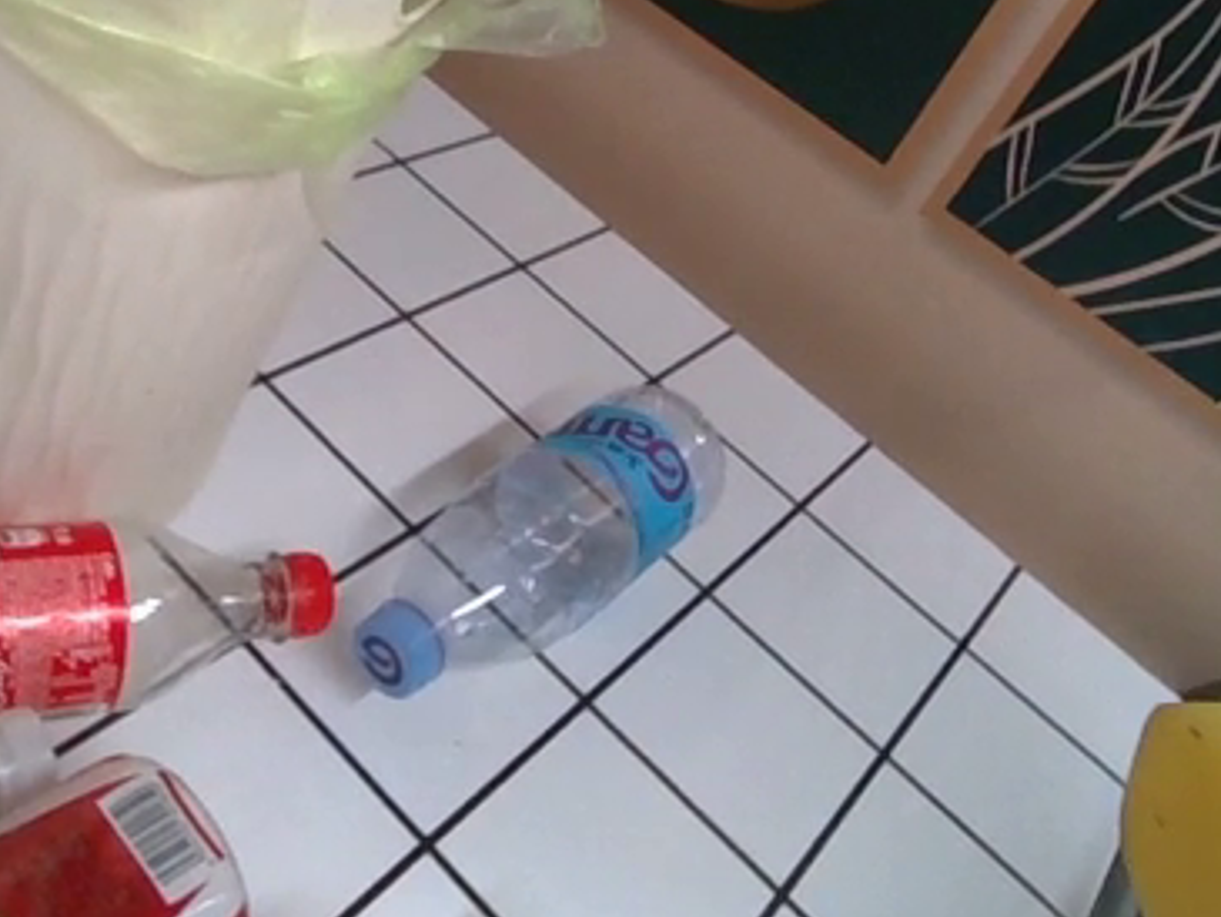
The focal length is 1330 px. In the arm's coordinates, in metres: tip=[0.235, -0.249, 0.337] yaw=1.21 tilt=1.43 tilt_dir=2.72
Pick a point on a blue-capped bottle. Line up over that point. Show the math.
Blue-capped bottle: at (543, 543)
Going straight down, the gripper lands: below the image
Error right in the image ≈ 0.132 m
Error up in the image ≈ 0.295 m
Image right, in the arm's axes = (cos(yaw), sin(yaw)) = (cos(1.21), sin(1.21)) = (0.353, 0.936)
Image up, in the arm's axes = (-sin(yaw), cos(yaw)) = (-0.936, 0.353)
Move = error right * image right + error up * image up = 0.132 * (0.353, 0.936) + 0.295 * (-0.936, 0.353) = (-0.230, 0.228) m
Goal = tip + move = (0.235, -0.249) + (-0.230, 0.228) = (0.005, -0.021) m
Distance to move = sqrt((-0.230)^2 + 0.228^2) = 0.324 m
Lined up before moving (within 0.02 m)? 0.324 >= 0.02, so no
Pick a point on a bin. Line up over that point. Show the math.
Bin: at (8, 58)
Going straight down, the gripper lands: below the image
Error right in the image ≈ -0.081 m
Error up in the image ≈ 0.228 m
Image right, in the arm's axes = (cos(yaw), sin(yaw)) = (cos(1.21), sin(1.21)) = (0.353, 0.936)
Image up, in the arm's axes = (-sin(yaw), cos(yaw)) = (-0.936, 0.353)
Move = error right * image right + error up * image up = -0.081 * (0.353, 0.936) + 0.228 * (-0.936, 0.353) = (-0.242, 0.005) m
Goal = tip + move = (0.235, -0.249) + (-0.242, 0.005) = (-0.007, -0.244) m
Distance to move = sqrt((-0.242)^2 + 0.005^2) = 0.242 m
Lined up before moving (within 0.02 m)? 0.242 >= 0.02, so no
